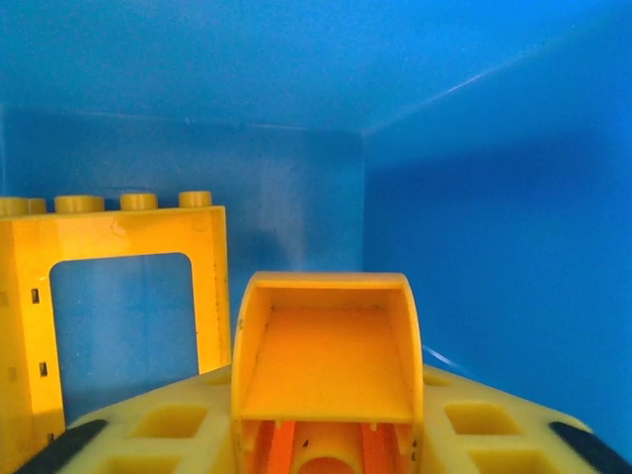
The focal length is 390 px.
If the yellow frame brick at (x=129, y=248) and the orange-yellow curved brick at (x=326, y=366) traded places in a tray, with the orange-yellow curved brick at (x=326, y=366) moving to where the yellow frame brick at (x=129, y=248) is, which way in the image would the orange-yellow curved brick at (x=326, y=366) move, left or right?
Answer:
left
Should a gripper that must stay clear of the orange-yellow curved brick at (x=326, y=366) avoid moving right from the yellow frame brick at (x=129, y=248), as seen by the camera?
Answer:
yes
Suppose a person claims the orange-yellow curved brick at (x=326, y=366) is farther from the lens than the yellow frame brick at (x=129, y=248). Is that person right or wrong?
Answer:
wrong
With view-space z negative in front of the camera, would the yellow frame brick at (x=129, y=248) or the orange-yellow curved brick at (x=326, y=366) have a z of smaller magnitude? Answer the orange-yellow curved brick at (x=326, y=366) or the yellow frame brick at (x=129, y=248).
Answer:
the orange-yellow curved brick
